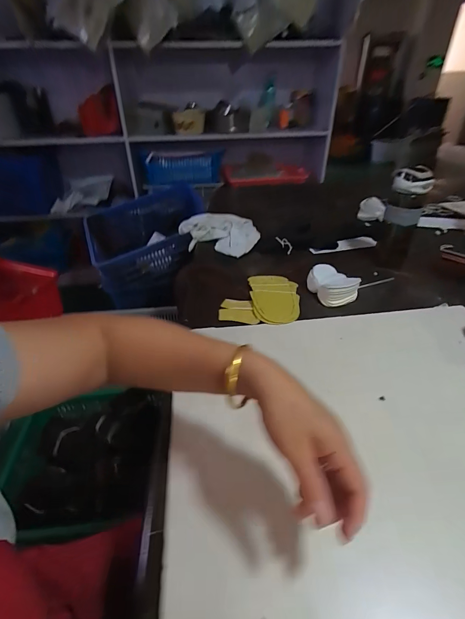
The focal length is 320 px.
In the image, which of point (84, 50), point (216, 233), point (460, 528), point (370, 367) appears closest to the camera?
point (460, 528)

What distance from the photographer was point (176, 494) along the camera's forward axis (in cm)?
35.7

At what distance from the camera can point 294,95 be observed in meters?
1.99

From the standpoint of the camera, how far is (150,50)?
165.0cm

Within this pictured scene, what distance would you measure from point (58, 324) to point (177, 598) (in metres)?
0.28

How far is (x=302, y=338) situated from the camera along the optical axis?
0.58 meters

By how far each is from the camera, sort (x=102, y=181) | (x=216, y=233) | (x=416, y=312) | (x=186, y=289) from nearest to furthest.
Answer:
(x=416, y=312), (x=186, y=289), (x=216, y=233), (x=102, y=181)

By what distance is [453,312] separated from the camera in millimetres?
631

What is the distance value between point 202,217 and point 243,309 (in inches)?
20.40

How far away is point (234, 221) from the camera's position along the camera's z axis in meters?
1.02

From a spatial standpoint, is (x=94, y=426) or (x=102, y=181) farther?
(x=102, y=181)

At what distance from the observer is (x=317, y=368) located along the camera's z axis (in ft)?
1.71

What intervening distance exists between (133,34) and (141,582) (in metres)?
2.17

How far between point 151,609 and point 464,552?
35.0 cm

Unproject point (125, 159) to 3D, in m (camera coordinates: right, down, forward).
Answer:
(-0.675, -0.947, 1.993)

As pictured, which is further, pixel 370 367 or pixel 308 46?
pixel 308 46

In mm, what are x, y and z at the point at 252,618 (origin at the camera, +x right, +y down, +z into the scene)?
(18, 273, 278)

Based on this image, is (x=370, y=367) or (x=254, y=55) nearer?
(x=370, y=367)

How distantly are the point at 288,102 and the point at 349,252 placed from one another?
162.3 cm

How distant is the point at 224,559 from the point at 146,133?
1977 millimetres

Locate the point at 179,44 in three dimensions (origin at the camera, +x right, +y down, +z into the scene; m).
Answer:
(-0.298, -1.497, 1.782)

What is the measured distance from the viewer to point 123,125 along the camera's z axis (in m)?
1.84

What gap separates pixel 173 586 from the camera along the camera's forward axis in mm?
298
